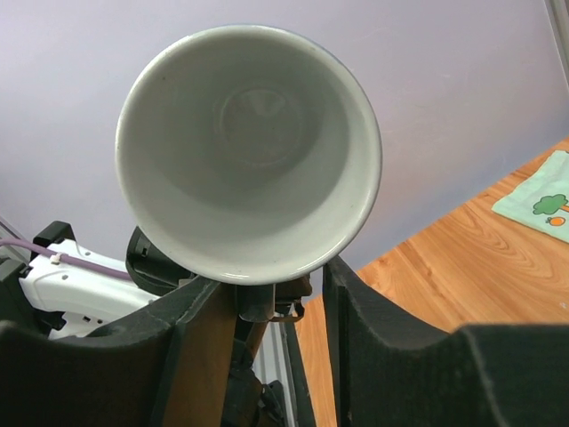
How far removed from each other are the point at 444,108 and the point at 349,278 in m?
0.68

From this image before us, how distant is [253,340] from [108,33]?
522 millimetres

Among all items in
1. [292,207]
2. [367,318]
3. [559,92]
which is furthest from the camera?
[559,92]

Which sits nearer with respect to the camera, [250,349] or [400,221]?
[250,349]

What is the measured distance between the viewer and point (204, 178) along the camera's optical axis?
0.416 feet

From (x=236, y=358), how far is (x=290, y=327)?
0.40 m

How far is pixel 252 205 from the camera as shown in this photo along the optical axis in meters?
0.13

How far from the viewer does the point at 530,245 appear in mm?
549

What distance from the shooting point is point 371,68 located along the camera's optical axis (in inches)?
25.57

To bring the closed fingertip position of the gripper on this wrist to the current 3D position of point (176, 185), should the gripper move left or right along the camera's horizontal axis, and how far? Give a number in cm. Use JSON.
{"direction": "left", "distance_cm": 3.1}

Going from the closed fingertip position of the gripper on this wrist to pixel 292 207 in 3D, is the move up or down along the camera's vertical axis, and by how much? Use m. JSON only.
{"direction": "up", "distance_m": 0.021}

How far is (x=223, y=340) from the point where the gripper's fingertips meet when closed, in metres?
0.04

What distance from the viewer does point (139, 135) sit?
0.327 ft

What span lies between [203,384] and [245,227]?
50 millimetres

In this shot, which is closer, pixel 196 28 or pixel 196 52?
pixel 196 52

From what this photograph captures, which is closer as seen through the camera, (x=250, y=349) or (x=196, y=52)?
(x=196, y=52)

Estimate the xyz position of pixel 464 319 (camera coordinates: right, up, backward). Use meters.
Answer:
(0.250, -0.147, -0.522)

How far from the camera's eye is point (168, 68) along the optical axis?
97 mm

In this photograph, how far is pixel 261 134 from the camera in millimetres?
139

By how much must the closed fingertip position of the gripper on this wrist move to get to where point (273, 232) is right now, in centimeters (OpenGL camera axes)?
(-0.2, 1.2, 2.6)

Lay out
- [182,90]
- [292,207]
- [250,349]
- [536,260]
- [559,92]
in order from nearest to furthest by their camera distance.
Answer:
[182,90] → [292,207] → [250,349] → [536,260] → [559,92]

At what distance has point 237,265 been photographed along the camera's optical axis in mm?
108

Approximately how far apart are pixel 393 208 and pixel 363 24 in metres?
0.34

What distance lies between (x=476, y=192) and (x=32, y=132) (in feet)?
2.68

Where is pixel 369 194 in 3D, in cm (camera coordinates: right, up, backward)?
(2.3, 0.5, -10.3)

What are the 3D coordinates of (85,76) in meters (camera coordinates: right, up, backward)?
(-0.314, 0.218, -0.609)

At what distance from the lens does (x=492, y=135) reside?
717 mm
